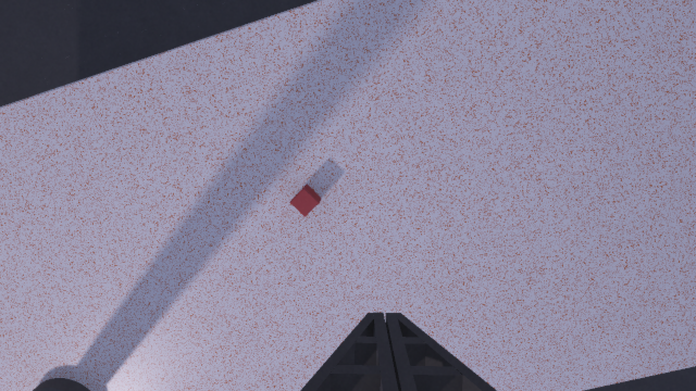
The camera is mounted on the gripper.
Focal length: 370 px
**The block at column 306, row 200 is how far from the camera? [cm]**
37.6

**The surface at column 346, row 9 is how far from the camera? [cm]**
35.5

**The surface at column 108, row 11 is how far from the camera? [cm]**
120.9

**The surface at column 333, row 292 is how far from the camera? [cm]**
42.2

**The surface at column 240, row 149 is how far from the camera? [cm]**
38.8

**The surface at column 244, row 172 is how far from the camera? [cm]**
39.4

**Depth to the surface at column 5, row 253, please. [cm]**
42.4

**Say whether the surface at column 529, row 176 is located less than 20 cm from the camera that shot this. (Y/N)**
N.

